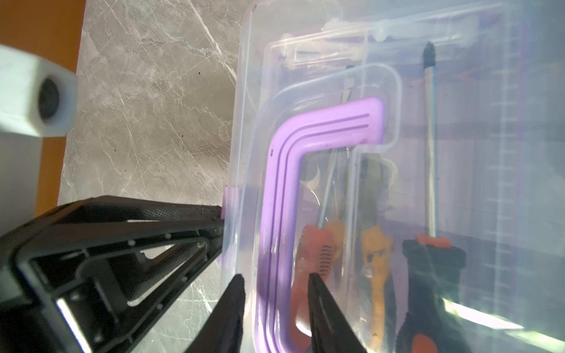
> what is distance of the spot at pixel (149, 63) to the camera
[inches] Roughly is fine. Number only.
13
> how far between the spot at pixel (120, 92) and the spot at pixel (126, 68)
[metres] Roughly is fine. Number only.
0.04
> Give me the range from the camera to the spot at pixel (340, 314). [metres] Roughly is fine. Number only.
0.07
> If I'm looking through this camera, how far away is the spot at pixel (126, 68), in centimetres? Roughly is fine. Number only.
36
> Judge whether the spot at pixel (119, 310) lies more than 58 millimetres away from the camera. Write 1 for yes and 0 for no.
1
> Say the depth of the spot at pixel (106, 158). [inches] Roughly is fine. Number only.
15
